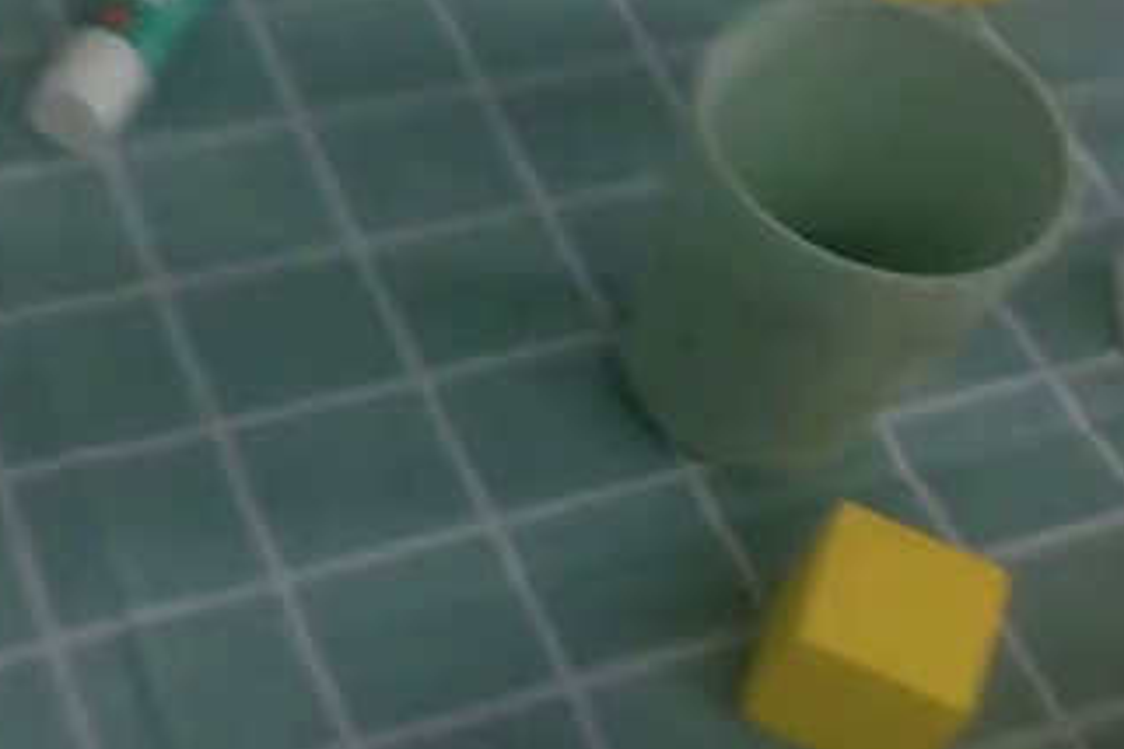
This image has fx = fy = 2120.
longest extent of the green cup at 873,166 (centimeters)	10.0
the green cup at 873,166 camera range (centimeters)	44.5
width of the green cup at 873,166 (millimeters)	66
